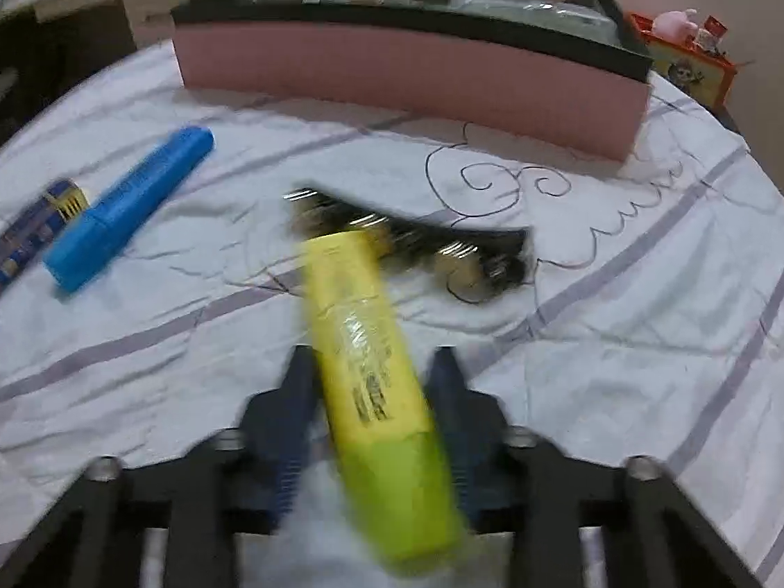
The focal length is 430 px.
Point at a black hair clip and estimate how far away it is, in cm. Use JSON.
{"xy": [484, 261], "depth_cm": 13.7}
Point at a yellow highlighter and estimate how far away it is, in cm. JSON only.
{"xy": [392, 461], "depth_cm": 9.1}
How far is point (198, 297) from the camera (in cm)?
14.2
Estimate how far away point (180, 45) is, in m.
0.23
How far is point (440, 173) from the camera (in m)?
0.18
